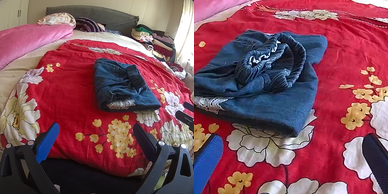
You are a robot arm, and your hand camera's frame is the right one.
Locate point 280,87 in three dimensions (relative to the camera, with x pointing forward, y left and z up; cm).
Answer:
(22.9, 1.4, 1.3)

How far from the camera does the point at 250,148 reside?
0.196m

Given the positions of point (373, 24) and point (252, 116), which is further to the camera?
point (373, 24)

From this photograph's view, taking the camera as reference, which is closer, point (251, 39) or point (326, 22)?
point (251, 39)

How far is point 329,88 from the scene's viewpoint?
0.250 meters

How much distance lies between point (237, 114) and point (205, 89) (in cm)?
5.8

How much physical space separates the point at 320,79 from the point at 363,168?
15.3cm

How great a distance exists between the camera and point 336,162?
0.569 feet

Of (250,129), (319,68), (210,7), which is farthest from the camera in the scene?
(210,7)

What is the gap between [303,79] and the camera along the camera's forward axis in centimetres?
24.7

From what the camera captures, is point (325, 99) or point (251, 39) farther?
point (251, 39)

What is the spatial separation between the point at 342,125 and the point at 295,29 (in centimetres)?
28.4

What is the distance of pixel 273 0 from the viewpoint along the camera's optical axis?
2.181 ft

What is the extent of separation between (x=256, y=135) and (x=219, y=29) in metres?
0.359

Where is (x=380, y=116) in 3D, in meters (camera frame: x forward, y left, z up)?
(0.201, -0.115, -0.027)

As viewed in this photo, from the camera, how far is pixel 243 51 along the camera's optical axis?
0.946 feet

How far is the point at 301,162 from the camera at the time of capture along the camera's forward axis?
0.178 metres

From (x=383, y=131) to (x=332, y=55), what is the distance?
0.178 meters

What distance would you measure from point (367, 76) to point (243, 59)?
0.646ft

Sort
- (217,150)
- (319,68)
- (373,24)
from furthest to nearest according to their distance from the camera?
1. (373,24)
2. (319,68)
3. (217,150)

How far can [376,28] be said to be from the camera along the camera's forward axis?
1.290ft

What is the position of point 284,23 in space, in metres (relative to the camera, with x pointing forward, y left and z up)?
(0.418, 0.016, 0.189)

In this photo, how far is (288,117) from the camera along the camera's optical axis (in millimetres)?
188
